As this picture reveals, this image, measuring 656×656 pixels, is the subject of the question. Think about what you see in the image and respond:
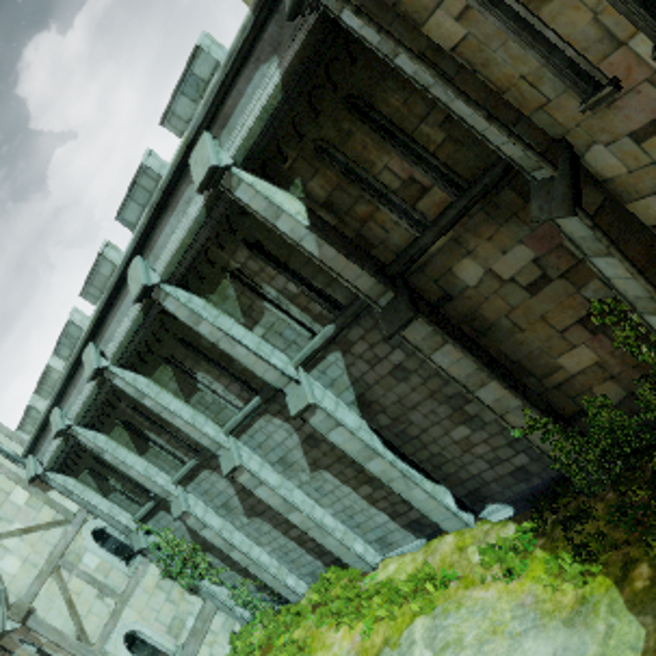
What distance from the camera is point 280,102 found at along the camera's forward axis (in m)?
12.0

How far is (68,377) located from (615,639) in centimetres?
1460

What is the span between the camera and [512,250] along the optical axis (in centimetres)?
1266

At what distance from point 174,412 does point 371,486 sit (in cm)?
548

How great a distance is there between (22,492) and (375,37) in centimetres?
1937

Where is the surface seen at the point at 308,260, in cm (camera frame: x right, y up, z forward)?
(-48, 127, 1415)

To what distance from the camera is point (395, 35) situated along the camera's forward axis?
931cm

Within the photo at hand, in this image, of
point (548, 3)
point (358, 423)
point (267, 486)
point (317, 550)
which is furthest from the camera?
point (317, 550)

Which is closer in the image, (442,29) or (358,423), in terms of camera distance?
(442,29)

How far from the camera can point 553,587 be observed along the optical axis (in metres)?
12.9

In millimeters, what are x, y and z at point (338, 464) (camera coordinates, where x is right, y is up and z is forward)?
(197, -3528, 17496)

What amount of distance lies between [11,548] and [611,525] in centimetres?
1789

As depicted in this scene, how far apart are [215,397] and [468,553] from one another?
7.22 m

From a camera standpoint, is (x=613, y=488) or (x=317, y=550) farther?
(x=317, y=550)

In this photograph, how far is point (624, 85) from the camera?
27.6 feet

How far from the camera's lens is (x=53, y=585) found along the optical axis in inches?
834

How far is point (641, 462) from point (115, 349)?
11.9 m

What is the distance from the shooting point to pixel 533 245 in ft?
41.0

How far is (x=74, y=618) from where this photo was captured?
21.0 m

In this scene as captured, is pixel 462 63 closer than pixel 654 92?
No

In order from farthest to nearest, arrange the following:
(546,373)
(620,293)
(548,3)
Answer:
(546,373) > (620,293) > (548,3)

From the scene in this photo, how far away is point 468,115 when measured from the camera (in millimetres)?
9880

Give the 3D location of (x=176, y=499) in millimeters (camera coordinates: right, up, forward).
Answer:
(-4779, -5372, 20710)
